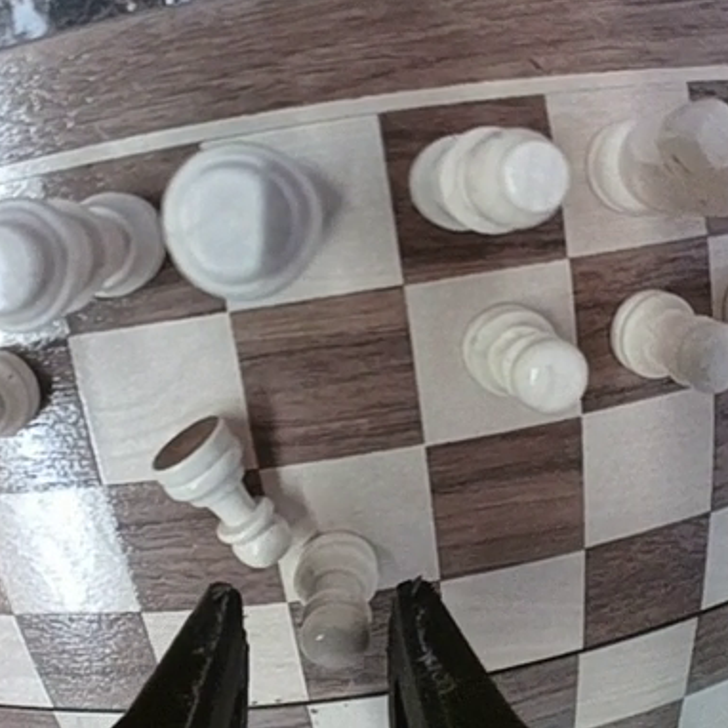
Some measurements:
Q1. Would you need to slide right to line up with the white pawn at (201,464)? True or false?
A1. False

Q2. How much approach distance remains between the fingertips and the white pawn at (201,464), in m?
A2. 0.016

